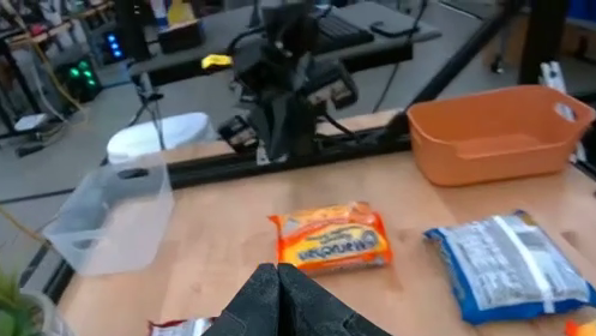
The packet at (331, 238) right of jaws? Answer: Yes
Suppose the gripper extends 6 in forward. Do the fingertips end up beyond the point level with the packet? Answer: No
